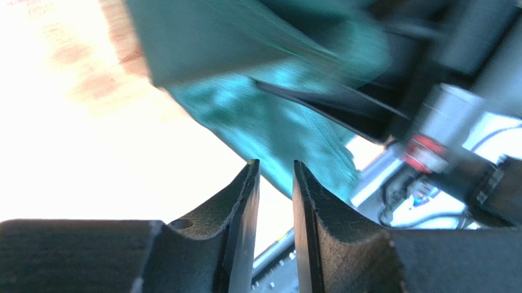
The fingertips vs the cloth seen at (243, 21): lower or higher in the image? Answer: lower
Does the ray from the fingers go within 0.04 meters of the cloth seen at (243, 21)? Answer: no
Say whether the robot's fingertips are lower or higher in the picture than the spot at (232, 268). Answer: higher
